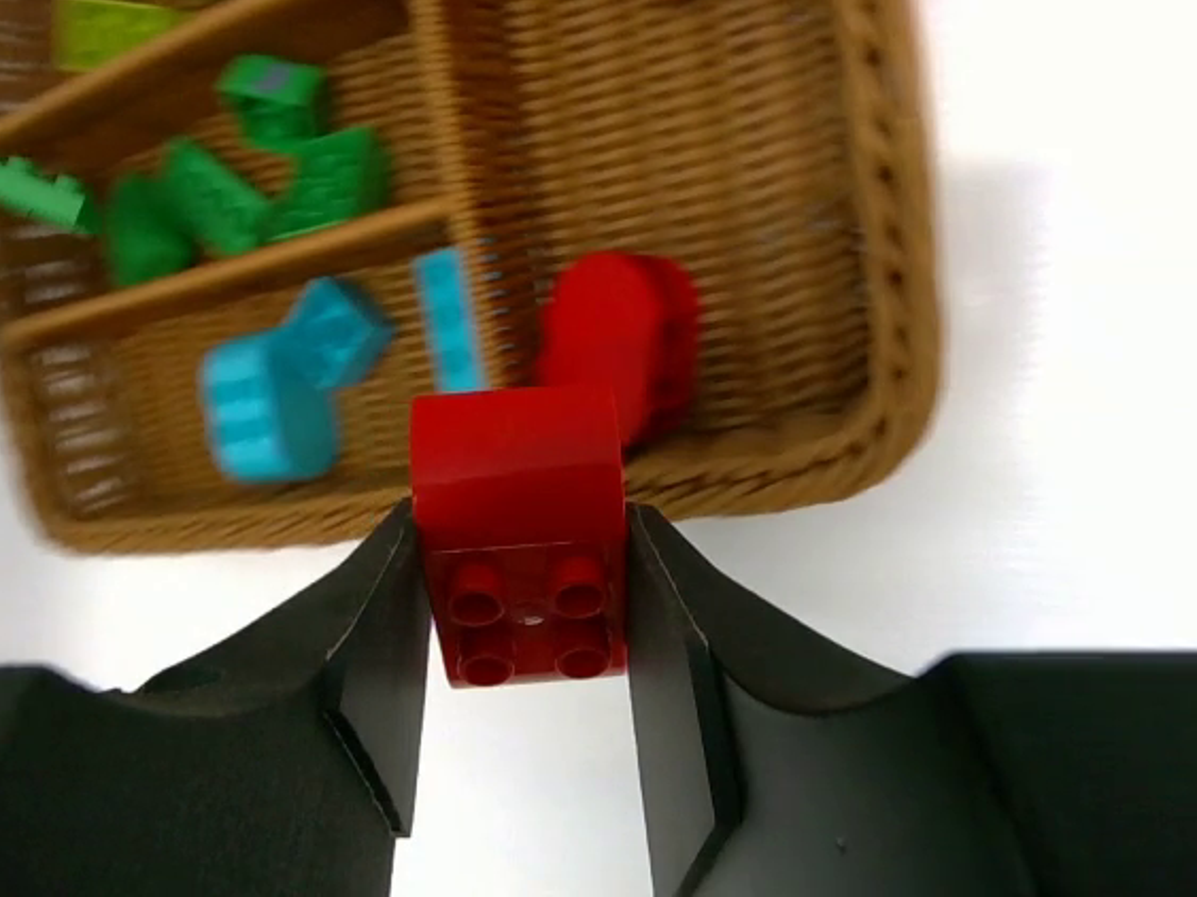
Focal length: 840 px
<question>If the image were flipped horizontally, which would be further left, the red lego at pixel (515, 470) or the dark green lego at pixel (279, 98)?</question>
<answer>the red lego</answer>
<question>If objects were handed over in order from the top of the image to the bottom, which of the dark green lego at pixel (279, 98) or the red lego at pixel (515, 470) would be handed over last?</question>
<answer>the red lego</answer>
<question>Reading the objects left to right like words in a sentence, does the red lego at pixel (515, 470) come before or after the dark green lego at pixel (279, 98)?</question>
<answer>after</answer>
